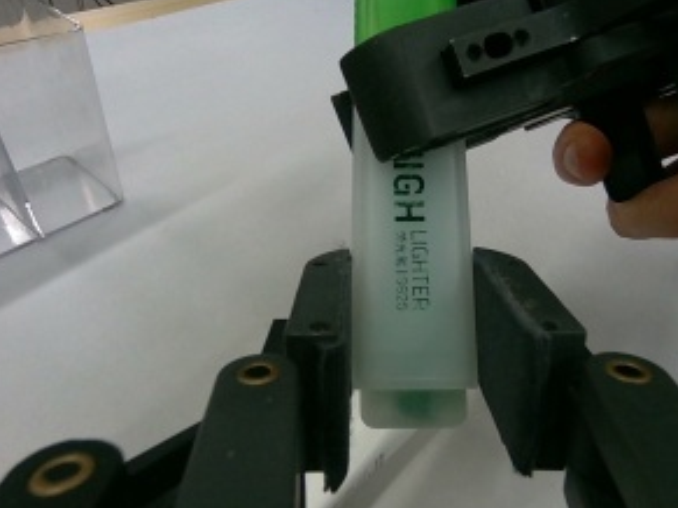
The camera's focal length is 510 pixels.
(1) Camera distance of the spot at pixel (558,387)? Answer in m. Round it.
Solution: 0.07 metres, roughly.
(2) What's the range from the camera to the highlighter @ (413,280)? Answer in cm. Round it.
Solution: Estimated at 9 centimetres.
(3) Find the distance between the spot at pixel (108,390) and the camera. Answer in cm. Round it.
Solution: I'd say 19 centimetres.
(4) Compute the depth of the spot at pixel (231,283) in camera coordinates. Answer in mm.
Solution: Around 228 millimetres.
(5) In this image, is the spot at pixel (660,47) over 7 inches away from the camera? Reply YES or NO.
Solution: NO
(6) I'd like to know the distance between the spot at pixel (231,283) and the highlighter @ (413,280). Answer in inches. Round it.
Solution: Around 6 inches, point to point.
